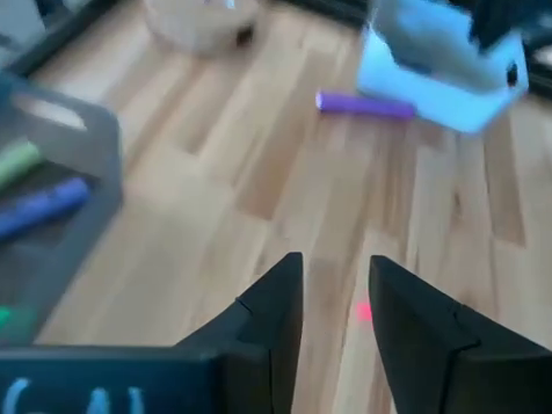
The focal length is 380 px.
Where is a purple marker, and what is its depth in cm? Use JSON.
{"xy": [333, 102], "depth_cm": 43.8}
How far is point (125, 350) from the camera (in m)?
0.034
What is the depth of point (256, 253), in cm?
32.5
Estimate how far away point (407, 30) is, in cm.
53.7
